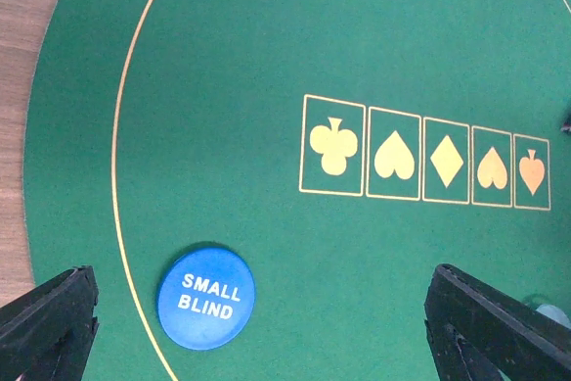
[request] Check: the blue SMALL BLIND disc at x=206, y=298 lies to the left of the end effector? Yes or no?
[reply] yes
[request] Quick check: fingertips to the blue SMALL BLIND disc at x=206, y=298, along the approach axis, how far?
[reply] Close to 6.5 centimetres.
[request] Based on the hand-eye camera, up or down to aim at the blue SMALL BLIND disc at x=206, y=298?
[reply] Go down to aim at the blue SMALL BLIND disc at x=206, y=298.
